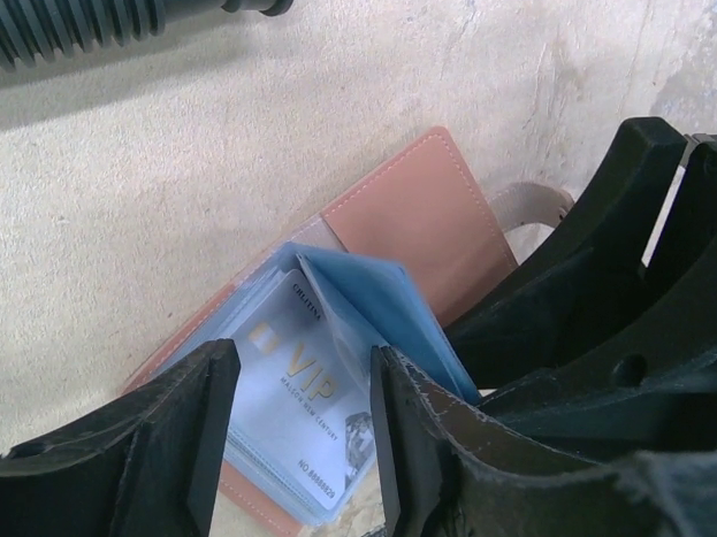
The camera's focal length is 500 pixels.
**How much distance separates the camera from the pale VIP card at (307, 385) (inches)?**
Around 8.0 in.

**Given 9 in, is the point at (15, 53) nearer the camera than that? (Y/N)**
Y.

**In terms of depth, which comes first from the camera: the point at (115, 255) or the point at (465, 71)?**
The point at (115, 255).

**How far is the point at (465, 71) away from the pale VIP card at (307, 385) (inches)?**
Around 6.0 in.

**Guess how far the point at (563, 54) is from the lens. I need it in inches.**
Around 9.8 in.

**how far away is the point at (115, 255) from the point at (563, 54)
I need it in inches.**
Around 8.9 in.

